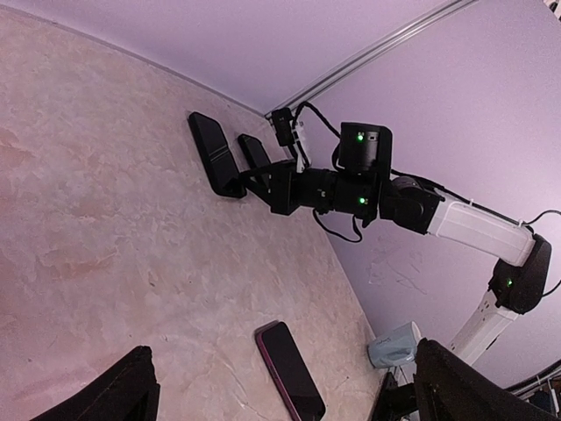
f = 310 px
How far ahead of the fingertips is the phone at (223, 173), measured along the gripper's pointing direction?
37.4 centimeters or so.
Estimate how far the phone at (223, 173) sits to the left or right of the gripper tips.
8.7 centimeters to the left, approximately.
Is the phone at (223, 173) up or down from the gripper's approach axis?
The gripper should go down.
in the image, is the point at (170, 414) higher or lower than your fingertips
In the image, the point at (170, 414) appears lower than the fingertips.
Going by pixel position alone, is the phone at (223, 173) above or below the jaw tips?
The phone at (223, 173) appears above the jaw tips in the image.
